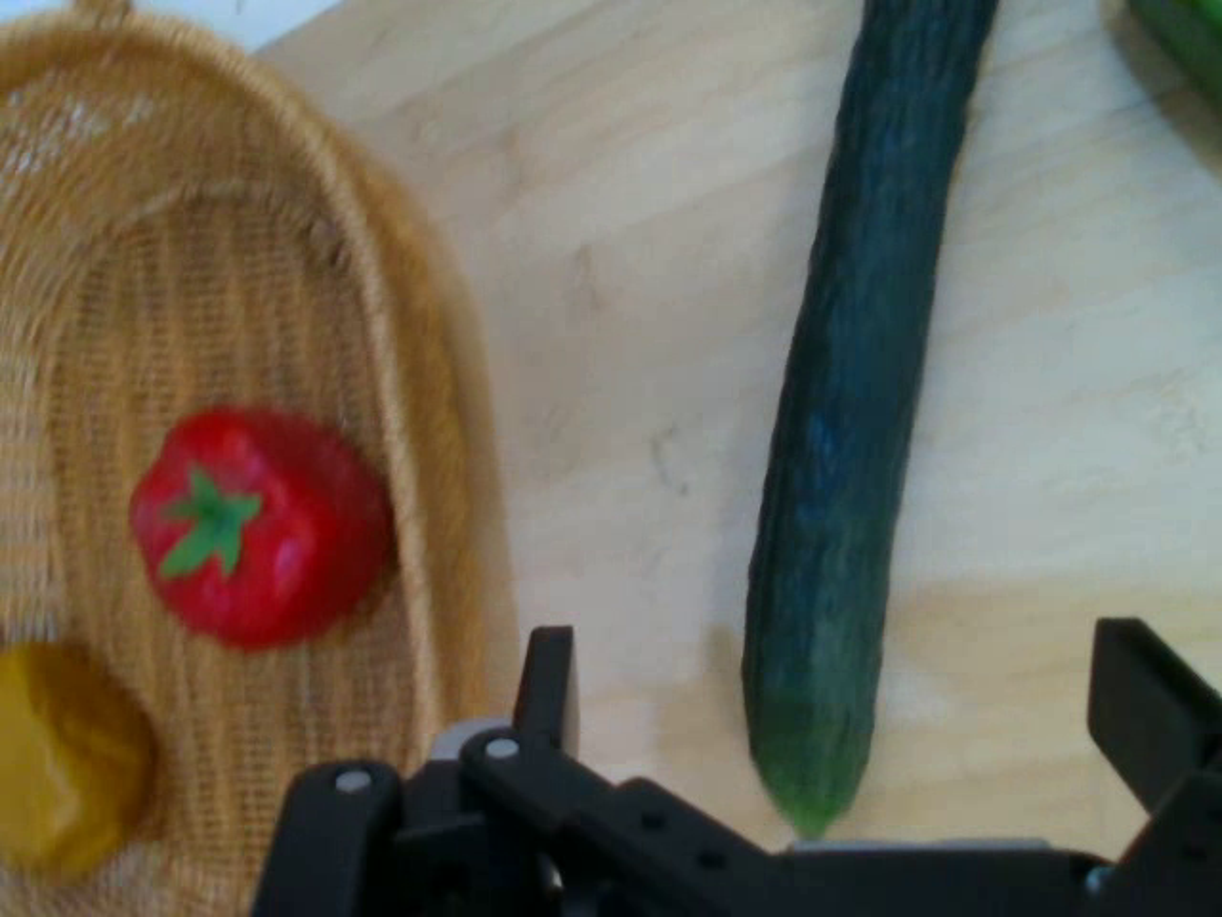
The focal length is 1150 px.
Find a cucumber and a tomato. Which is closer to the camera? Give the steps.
Cucumber: pixel (860, 383), depth ≈ 31.6 cm
Tomato: pixel (258, 526), depth ≈ 35.5 cm
Comparison: 31.6 < 35.5
Closer: cucumber
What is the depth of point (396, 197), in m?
0.390
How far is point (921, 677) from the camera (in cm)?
34.3
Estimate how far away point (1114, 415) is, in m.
0.320
